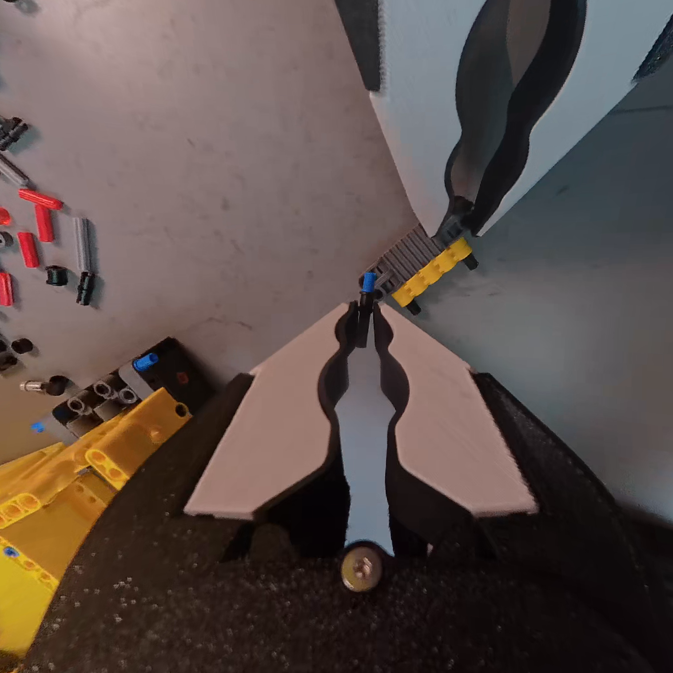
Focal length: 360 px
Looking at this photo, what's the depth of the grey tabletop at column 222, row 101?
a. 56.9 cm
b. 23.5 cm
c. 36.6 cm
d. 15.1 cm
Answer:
d.
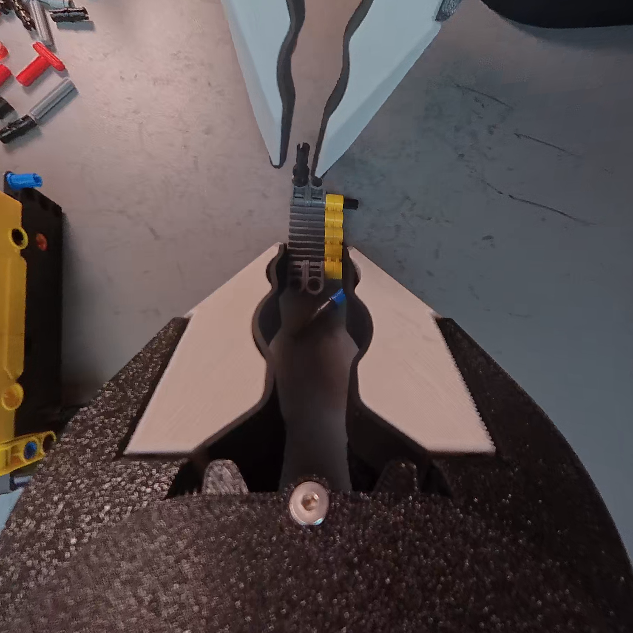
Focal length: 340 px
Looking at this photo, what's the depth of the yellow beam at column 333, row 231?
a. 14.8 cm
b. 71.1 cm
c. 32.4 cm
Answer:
a.
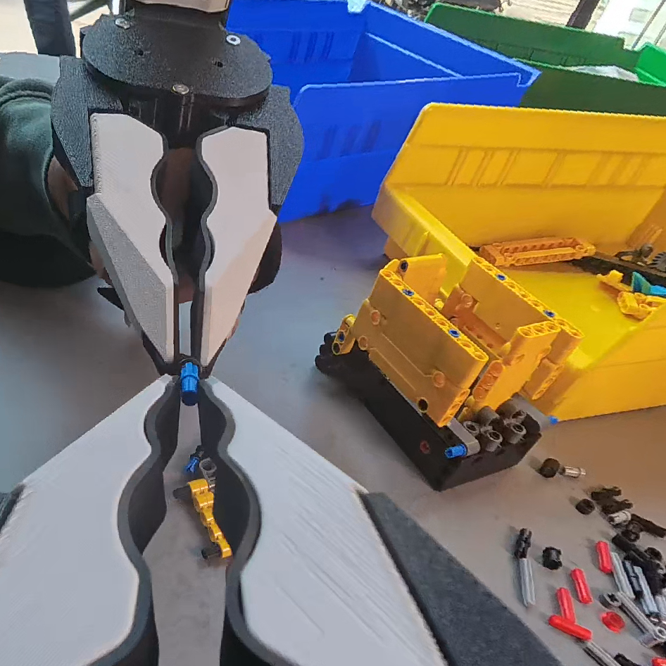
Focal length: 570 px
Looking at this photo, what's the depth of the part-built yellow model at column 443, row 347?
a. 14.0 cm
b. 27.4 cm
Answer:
b.
